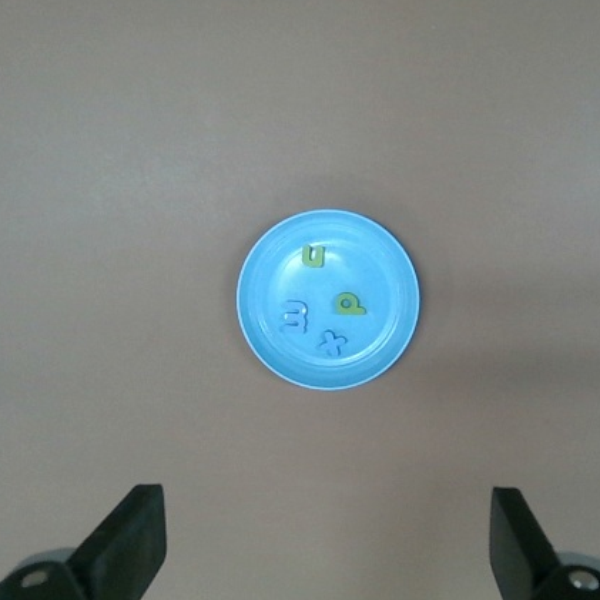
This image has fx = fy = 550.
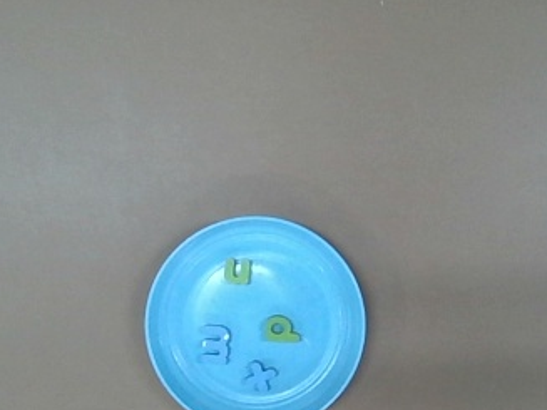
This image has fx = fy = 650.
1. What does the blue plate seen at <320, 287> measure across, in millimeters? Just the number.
200
